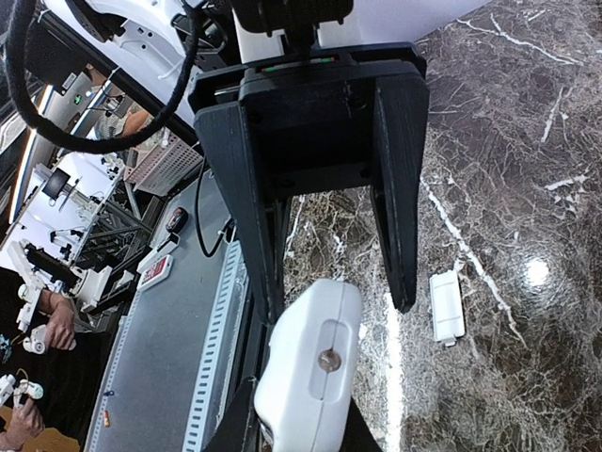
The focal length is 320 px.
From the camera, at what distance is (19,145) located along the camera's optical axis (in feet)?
12.391

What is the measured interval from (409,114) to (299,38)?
0.206 ft

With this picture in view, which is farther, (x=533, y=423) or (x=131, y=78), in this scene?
(x=131, y=78)

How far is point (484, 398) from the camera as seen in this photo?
0.543ft

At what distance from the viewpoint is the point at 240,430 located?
0.063 meters

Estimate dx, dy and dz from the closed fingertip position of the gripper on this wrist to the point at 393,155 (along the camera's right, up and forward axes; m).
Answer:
(0.033, 0.075, 0.007)

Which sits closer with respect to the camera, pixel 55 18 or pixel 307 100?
pixel 307 100

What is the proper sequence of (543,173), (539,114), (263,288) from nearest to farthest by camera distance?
(263,288) < (543,173) < (539,114)

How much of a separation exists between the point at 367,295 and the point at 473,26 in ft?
1.504

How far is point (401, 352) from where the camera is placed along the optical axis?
0.754ft

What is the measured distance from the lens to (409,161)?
0.100m

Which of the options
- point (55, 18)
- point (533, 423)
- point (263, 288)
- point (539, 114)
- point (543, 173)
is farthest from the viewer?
point (55, 18)

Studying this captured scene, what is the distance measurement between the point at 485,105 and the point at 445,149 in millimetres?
76

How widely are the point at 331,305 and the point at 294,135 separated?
8.0 cm

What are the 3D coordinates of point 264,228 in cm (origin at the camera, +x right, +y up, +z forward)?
(-0.9, -0.1, 10.6)

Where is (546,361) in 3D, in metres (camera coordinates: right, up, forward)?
(0.163, -0.086, 0.149)

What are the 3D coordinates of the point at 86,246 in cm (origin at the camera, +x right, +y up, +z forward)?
(-223.4, -21.0, 300.9)

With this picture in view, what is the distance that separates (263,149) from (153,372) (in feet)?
1.542

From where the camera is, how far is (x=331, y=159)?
146mm

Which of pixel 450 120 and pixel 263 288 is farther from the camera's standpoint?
pixel 450 120

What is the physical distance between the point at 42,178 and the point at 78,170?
0.431 metres

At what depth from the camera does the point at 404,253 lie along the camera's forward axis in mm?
98

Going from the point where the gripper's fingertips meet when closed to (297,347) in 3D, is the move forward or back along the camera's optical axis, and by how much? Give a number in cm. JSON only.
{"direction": "back", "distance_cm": 2.6}

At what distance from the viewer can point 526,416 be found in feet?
0.457

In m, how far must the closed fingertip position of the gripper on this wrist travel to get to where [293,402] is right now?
0.038

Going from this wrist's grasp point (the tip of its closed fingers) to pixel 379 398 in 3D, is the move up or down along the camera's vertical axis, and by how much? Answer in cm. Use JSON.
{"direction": "down", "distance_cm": 8.0}

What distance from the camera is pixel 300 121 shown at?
0.125m
